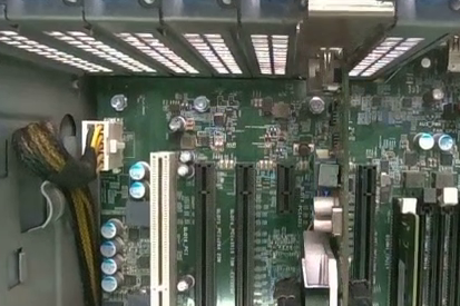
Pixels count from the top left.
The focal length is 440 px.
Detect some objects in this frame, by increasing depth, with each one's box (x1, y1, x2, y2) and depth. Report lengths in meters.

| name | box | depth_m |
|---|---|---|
| black expansion slot | [276, 164, 297, 214] | 0.217 |
| black expansion slot | [353, 166, 378, 285] | 0.217 |

